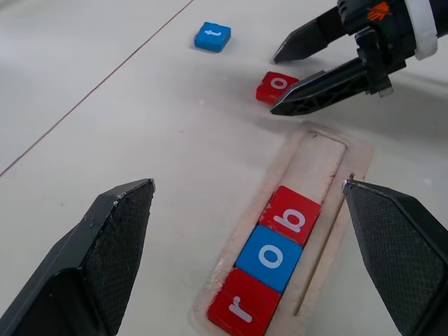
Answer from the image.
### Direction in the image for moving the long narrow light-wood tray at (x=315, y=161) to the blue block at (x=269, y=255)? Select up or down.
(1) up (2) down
(2) down

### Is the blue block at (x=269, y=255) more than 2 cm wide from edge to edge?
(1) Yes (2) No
(1) Yes

